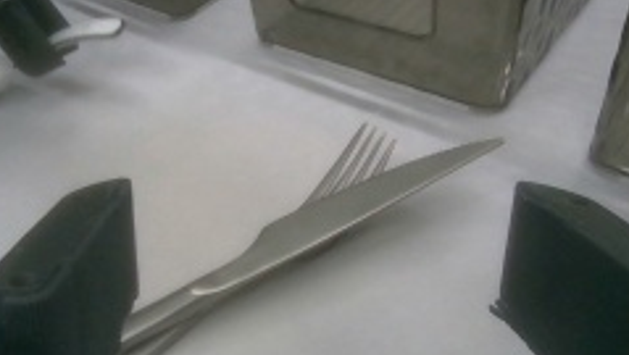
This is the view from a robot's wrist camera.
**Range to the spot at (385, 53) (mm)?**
285

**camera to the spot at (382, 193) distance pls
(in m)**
0.217

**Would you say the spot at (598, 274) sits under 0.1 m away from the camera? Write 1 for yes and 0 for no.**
1

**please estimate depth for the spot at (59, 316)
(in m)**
0.066

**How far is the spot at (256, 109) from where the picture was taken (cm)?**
29.6

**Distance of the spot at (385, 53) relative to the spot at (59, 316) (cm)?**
24.2

